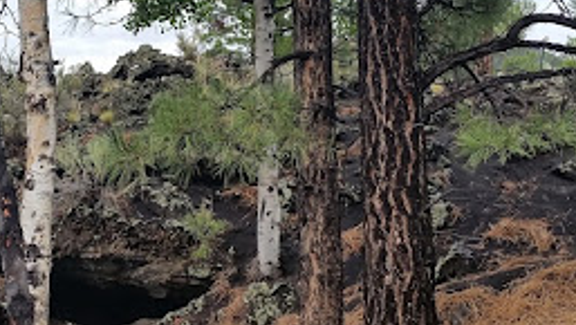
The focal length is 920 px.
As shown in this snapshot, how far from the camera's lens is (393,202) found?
6696mm

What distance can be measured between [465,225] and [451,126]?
454cm

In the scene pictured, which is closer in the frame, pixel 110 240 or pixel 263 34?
pixel 263 34

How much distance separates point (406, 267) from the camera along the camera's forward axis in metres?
6.67

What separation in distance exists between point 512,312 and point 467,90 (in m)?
2.79

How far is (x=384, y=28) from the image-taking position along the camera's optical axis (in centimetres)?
680

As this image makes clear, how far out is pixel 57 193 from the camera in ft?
41.4

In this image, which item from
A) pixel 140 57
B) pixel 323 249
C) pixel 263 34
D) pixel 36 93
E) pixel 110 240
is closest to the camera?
pixel 36 93

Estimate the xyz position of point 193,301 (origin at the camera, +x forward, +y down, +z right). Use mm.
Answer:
(12024, 1836, -1246)

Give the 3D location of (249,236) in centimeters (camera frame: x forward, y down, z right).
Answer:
(1305, 105, -55)

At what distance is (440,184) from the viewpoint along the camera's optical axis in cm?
1297

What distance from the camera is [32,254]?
18.8 feet

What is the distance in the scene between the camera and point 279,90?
22.0 feet

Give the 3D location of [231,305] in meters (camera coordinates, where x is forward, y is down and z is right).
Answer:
(11.47, 1.80, -0.71)

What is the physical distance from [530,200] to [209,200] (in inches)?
177

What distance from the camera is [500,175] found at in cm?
1315

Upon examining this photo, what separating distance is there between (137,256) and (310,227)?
524 centimetres

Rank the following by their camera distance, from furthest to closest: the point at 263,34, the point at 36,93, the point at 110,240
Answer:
the point at 110,240, the point at 263,34, the point at 36,93

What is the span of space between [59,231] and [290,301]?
3.33 m

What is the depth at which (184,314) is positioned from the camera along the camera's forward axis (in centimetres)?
1180

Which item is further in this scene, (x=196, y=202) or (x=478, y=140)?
(x=196, y=202)

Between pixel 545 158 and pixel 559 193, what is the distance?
1.38 m

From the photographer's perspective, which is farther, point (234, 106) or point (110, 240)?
point (110, 240)
